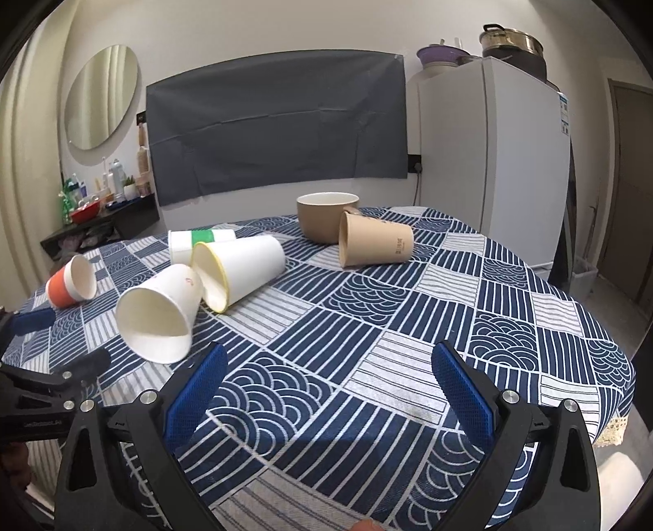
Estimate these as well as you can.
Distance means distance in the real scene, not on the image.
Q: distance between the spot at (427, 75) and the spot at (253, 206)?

981 mm

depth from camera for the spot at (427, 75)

801 mm

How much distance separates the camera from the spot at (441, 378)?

96 mm

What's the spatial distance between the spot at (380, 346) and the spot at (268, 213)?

983 mm

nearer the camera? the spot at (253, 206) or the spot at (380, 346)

the spot at (380, 346)

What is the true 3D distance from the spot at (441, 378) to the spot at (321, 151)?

1050 mm

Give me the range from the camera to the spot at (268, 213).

1087 mm

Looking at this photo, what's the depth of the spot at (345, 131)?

971 mm

